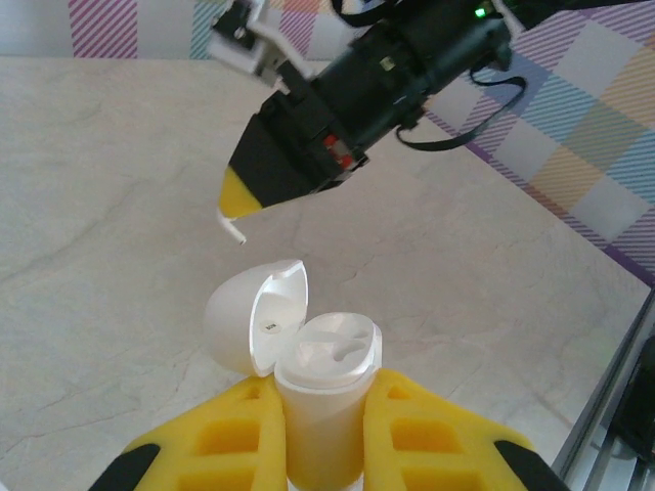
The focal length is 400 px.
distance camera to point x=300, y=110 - 0.217 meters
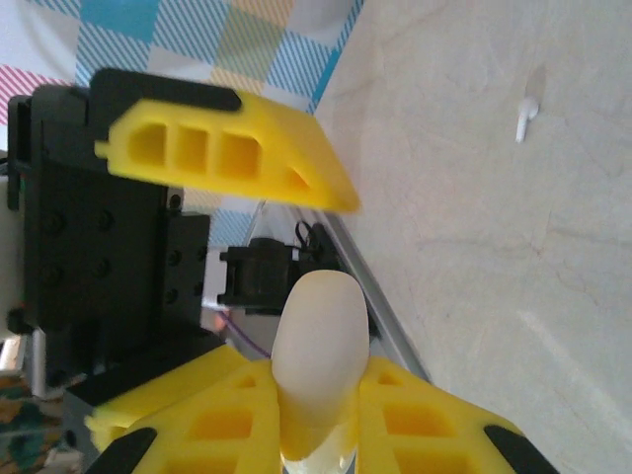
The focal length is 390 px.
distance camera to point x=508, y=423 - 0.062 meters
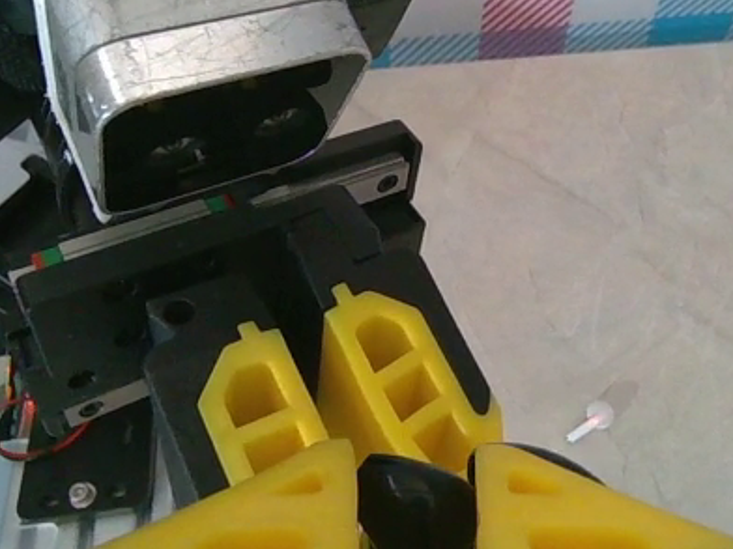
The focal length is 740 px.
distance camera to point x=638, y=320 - 0.475 meters
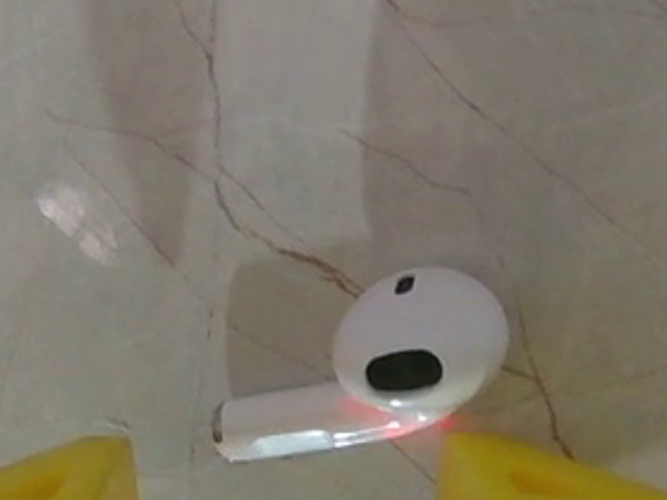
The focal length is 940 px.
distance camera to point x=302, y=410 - 0.098 meters
